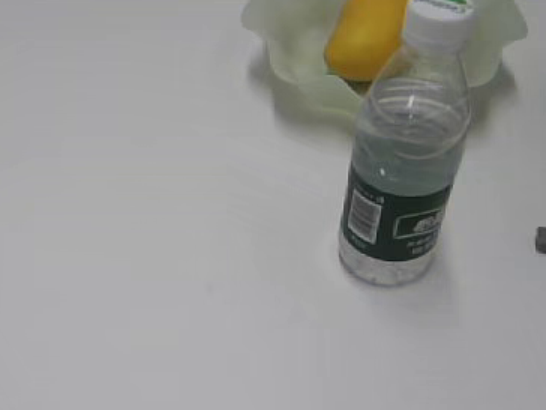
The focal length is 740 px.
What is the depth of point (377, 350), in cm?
42.1
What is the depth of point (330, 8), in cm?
63.1
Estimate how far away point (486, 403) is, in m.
0.397
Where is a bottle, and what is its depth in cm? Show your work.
Pixel: (414, 110)
Edges: (358, 124), (463, 148)
Apparent size = sqrt((463 - 358)^2 + (148 - 124)^2) = 108 px
Physical size: about 5.6 cm
Distance = focal length * physical size / apparent size = 740 * 5.6 / 108 = 38.4 cm
